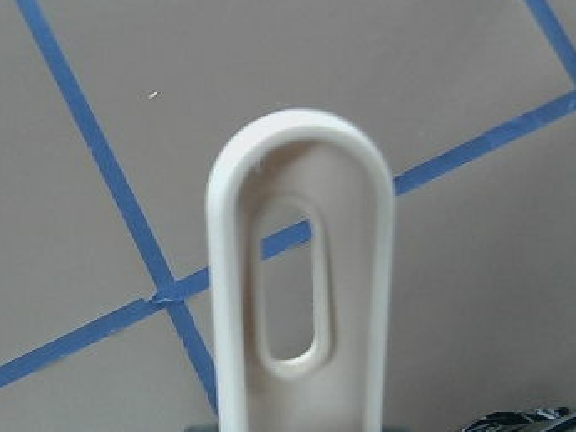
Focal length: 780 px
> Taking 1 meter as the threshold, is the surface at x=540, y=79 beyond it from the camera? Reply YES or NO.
NO
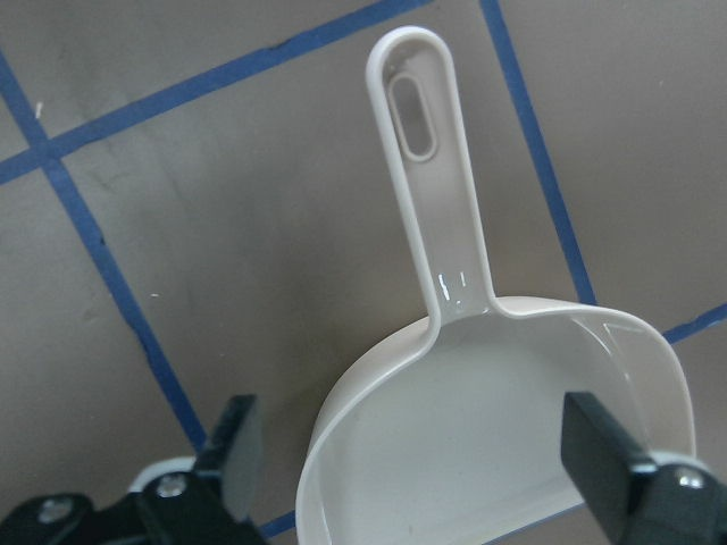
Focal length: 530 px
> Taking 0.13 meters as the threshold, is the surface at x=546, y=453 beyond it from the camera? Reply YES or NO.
YES
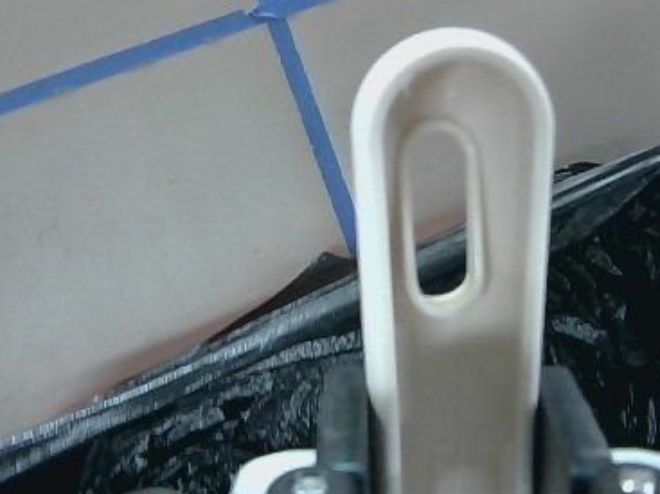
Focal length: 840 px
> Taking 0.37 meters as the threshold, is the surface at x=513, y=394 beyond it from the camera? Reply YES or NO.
NO
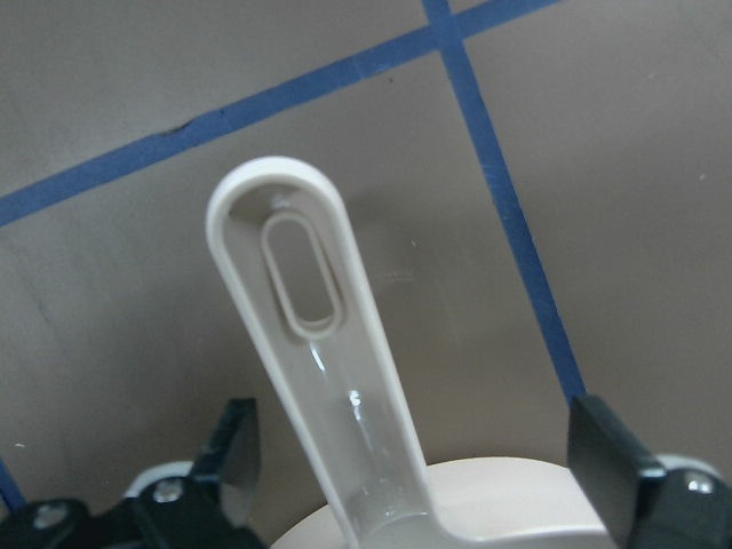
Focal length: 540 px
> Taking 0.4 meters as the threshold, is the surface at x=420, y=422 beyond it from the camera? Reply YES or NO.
NO
